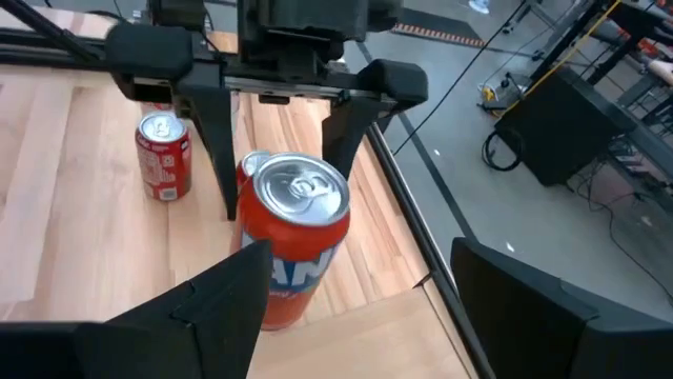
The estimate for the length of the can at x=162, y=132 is 12 centimetres.
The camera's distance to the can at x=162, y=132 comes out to 41 centimetres.
